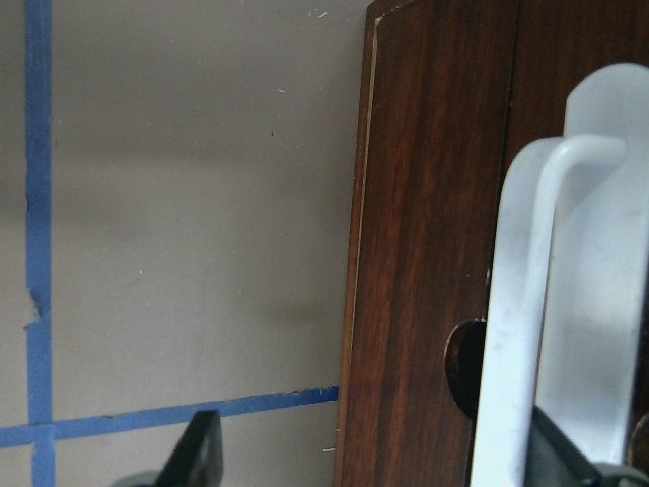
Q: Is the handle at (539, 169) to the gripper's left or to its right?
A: Relative to the end effector, the handle at (539, 169) falls on the right.
